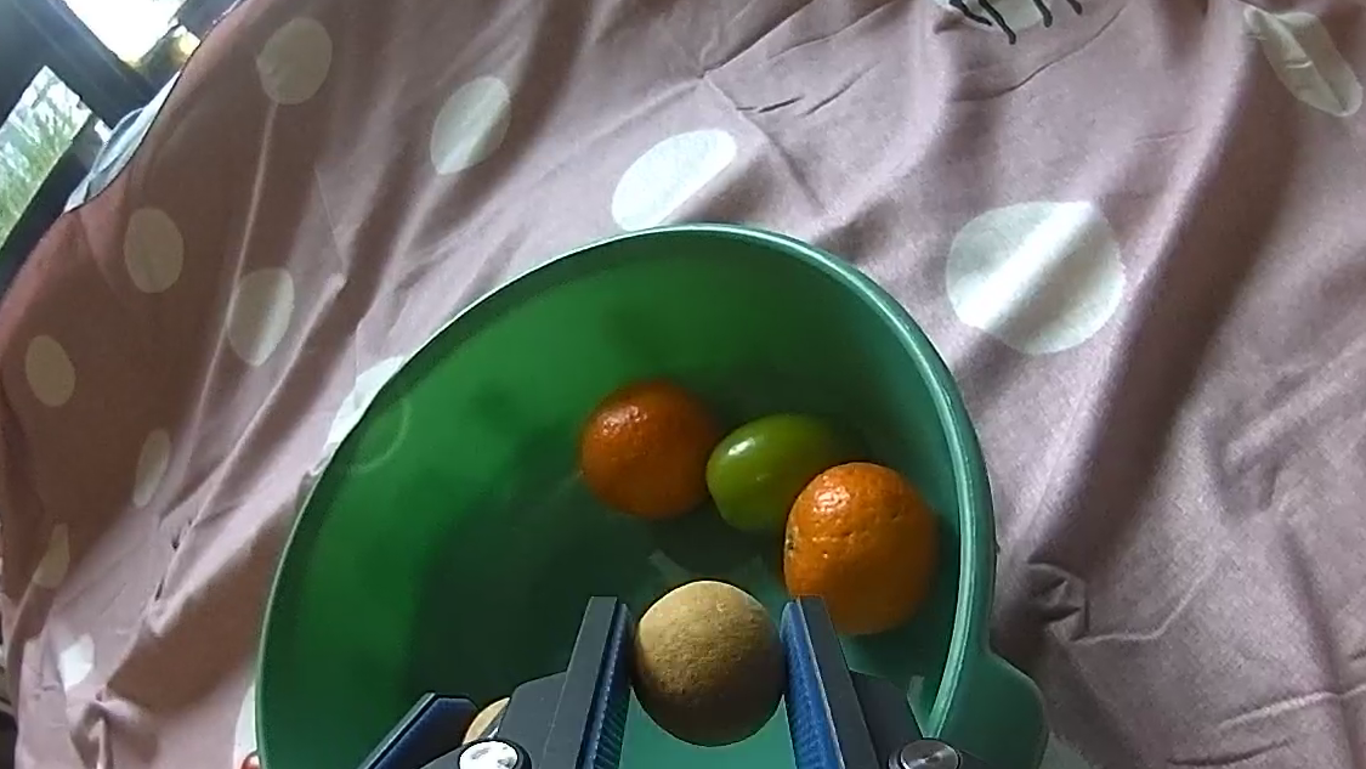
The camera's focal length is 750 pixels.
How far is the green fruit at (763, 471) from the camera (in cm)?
21.5
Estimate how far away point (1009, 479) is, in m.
0.202
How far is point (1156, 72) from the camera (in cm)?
26.6
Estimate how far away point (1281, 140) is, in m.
0.214
